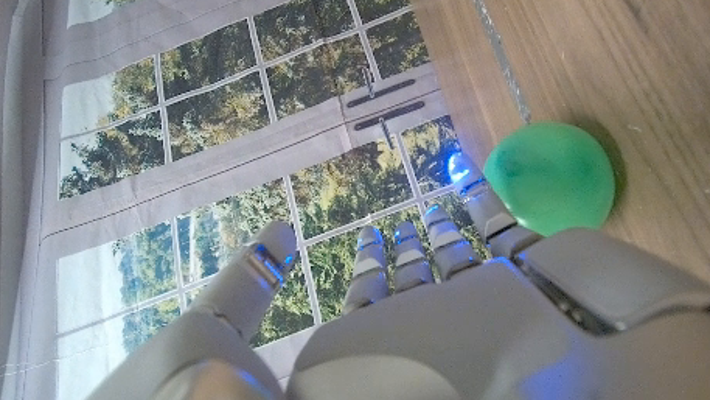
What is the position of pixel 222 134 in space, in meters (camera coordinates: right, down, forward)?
(-0.227, -0.105, 0.650)

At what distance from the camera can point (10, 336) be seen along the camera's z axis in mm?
606

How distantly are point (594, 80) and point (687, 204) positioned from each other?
0.075 metres

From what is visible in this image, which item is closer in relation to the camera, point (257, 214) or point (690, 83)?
point (690, 83)

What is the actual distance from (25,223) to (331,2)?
2.105 feet

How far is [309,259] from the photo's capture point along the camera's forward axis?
54.7 cm

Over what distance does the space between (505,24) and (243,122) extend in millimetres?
496

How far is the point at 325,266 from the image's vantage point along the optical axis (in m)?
0.538

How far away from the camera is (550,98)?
223mm

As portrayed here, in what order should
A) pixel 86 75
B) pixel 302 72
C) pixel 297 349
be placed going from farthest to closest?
pixel 86 75 > pixel 302 72 > pixel 297 349

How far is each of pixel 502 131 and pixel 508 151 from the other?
0.179 m

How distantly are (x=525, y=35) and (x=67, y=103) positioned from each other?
2.761 ft

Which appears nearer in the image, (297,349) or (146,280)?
(297,349)

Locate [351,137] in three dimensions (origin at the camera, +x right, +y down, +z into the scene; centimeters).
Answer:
(-0.1, -9.6, 59.2)

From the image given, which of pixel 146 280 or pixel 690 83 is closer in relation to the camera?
pixel 690 83

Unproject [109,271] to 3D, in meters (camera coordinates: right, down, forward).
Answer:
(-0.385, 0.106, 0.611)

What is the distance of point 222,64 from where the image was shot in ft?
2.287

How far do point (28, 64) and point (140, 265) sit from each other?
50.5 centimetres

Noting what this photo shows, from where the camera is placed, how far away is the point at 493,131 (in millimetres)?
361

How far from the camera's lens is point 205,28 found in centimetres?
73.2

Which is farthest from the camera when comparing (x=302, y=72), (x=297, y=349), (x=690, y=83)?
(x=302, y=72)

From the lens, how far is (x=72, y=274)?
0.622 m

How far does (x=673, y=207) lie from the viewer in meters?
0.140
